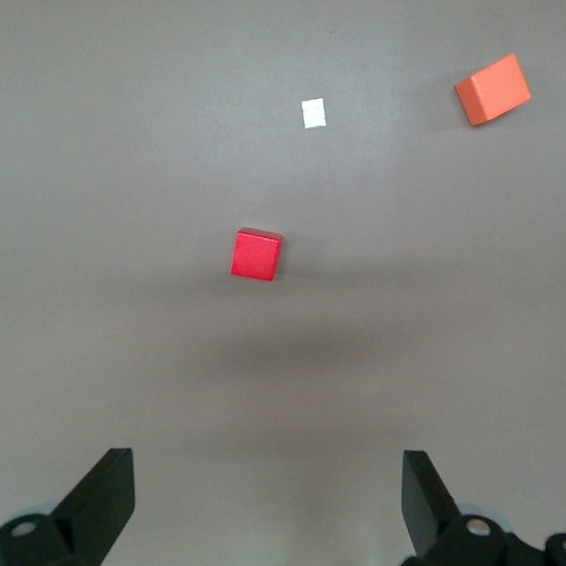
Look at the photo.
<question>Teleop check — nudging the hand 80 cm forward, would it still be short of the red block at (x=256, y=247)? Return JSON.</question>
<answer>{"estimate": false}</answer>
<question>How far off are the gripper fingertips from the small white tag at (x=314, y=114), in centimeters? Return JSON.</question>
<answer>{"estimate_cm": 43.7}</answer>
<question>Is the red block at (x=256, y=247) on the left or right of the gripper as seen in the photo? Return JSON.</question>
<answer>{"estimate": "left"}</answer>
